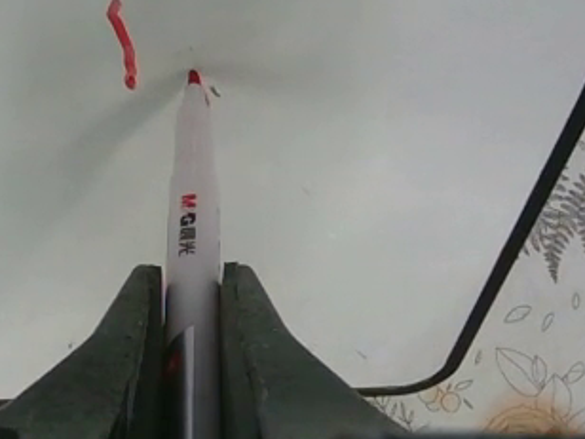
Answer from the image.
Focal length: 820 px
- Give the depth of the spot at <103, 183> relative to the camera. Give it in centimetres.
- 21.3 cm.
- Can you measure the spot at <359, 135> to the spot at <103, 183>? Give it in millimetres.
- 68 mm.
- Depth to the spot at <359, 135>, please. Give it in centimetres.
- 21.0 cm.
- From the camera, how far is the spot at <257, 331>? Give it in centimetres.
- 10.9 cm.
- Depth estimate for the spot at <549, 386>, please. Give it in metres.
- 0.357 m.
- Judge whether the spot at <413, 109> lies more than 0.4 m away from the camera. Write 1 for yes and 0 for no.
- 0
